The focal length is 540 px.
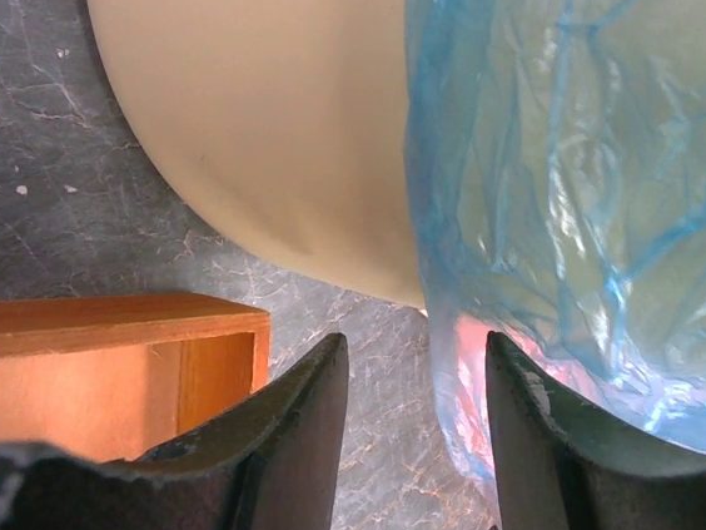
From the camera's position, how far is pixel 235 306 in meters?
0.200

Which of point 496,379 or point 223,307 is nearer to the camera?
point 496,379

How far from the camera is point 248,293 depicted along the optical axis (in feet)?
0.806

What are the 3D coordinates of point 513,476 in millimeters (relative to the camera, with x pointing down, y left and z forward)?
(41, -31, 100)

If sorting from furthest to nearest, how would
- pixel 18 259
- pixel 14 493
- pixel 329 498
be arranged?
pixel 18 259 > pixel 329 498 > pixel 14 493

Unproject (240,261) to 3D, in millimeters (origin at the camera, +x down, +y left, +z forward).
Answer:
(-2, 47, 241)

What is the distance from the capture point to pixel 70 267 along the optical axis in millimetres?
192

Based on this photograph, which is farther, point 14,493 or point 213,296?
point 213,296

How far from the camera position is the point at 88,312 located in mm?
170

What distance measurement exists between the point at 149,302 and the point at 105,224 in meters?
0.032

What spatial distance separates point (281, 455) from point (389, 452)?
274mm

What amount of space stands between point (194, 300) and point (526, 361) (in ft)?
0.438

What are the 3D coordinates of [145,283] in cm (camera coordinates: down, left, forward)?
(0.7, 7.6, 21.2)

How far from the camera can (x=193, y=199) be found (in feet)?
0.662

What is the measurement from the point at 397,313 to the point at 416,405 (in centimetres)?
7.0

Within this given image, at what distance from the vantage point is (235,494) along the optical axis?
0.062m

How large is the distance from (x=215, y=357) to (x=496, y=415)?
0.383ft

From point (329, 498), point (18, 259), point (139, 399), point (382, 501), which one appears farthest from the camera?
point (382, 501)

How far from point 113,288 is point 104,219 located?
25 mm

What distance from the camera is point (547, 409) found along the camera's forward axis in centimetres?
8.7

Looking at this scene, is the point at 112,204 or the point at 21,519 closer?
the point at 21,519

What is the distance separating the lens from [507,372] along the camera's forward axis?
0.354 feet

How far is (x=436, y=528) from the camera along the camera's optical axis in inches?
15.36
